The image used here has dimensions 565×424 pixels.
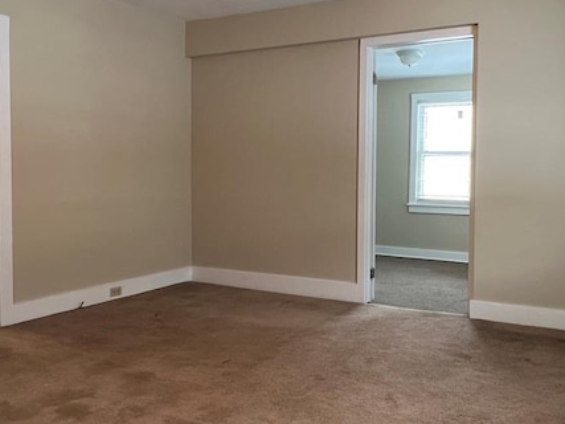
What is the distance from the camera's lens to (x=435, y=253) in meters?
7.04

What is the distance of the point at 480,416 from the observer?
8.04 ft

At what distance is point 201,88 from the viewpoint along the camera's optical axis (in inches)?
210

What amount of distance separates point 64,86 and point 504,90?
127 inches

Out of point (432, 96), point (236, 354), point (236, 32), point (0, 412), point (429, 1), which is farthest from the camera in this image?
point (432, 96)

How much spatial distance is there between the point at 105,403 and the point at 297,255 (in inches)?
98.2

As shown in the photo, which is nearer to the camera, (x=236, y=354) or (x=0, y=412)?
(x=0, y=412)

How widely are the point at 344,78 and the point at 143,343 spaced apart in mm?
2557

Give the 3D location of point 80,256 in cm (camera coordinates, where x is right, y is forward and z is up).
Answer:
(-156, 446, -34)

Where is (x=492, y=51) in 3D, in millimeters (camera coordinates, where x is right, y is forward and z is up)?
(1489, 3863, 1138)

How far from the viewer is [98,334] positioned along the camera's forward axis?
374 cm

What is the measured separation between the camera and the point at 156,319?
4092 millimetres

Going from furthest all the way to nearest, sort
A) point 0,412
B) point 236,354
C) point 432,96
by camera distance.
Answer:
point 432,96 → point 236,354 → point 0,412

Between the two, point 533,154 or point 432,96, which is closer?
point 533,154

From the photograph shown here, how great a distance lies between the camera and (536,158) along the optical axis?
376 centimetres

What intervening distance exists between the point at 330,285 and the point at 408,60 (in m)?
2.27

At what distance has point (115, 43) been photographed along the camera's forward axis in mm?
4645

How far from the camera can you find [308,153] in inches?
189

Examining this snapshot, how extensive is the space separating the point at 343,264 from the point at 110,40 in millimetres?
2637

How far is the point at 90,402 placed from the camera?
2.67 metres

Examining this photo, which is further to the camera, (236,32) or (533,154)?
(236,32)

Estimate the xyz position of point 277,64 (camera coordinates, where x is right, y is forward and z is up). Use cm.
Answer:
(-4, 490, 130)

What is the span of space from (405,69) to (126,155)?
348 cm
